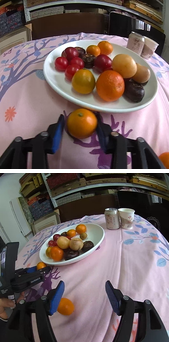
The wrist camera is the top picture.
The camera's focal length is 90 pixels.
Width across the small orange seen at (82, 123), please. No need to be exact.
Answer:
about 4 cm
